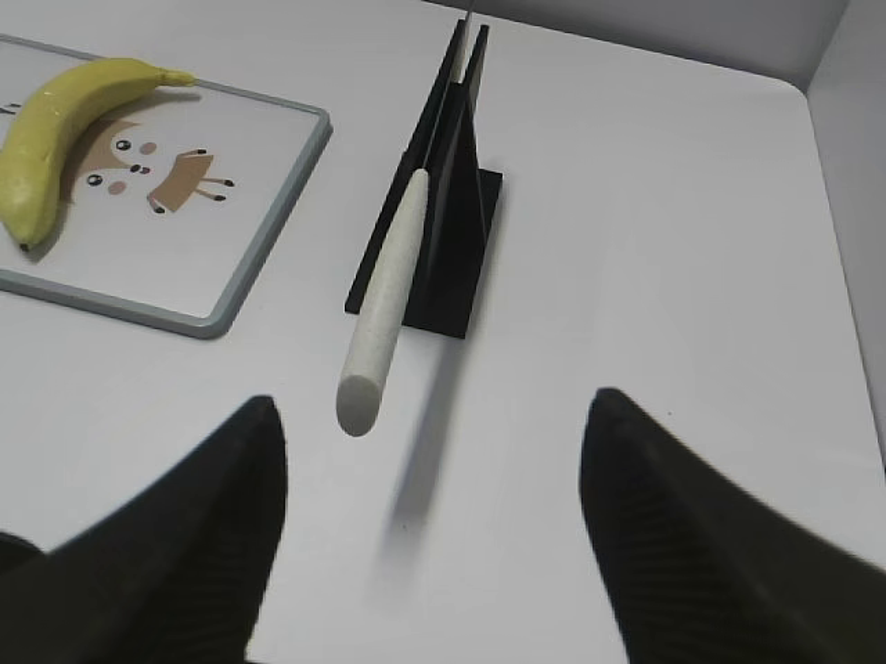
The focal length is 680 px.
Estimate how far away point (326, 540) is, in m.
0.340
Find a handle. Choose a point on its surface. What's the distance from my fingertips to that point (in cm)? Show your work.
Where the fingertips would meet: at (438, 448), depth ≈ 12.1 cm
Handle: at (367, 365), depth ≈ 27.3 cm
Forward = object depth - fingertip depth = 27.3 - 12.1 = 15.2 cm
Right of the fingertips ≈ -3.0 cm
Down from the fingertips ≈ -0.2 cm
Distance = √(forward² + right² + down²) = √(15.2² + (-3.0)² + (-0.2)²) = 15.5 cm
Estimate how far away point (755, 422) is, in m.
0.408
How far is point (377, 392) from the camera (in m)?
0.274
